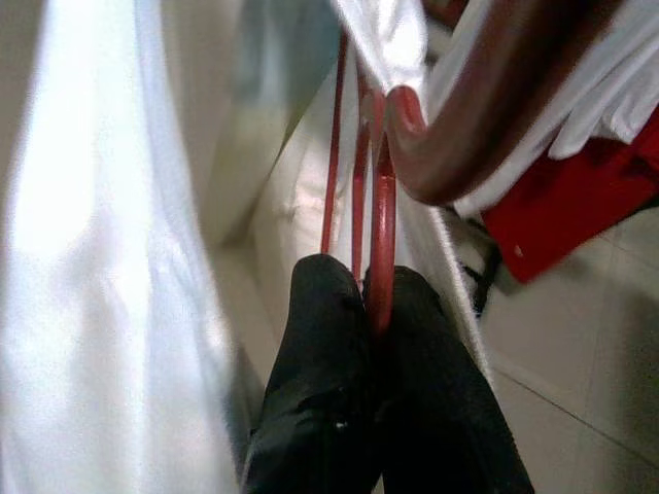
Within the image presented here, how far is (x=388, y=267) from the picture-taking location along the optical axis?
72 millimetres

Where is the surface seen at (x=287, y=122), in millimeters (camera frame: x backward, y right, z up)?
(-176, -17, 51)

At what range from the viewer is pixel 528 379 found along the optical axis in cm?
90.6

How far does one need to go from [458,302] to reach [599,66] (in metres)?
0.595

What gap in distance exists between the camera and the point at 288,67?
16.6 cm

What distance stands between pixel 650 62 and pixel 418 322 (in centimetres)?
60.2

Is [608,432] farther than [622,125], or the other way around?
[608,432]

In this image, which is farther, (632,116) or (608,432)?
(608,432)

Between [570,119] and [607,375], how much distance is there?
2.219ft

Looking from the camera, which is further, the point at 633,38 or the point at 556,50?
the point at 633,38

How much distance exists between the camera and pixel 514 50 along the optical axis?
42mm

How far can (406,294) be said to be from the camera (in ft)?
0.240

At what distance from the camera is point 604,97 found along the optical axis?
52.8 centimetres

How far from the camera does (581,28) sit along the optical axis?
40 mm

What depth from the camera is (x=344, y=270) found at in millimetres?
77

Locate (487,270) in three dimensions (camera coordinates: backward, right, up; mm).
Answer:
(-1008, 389, -64)

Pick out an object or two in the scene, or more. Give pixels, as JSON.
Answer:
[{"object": "red hanger", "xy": [384, 207]}]

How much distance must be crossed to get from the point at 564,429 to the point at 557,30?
1048 millimetres
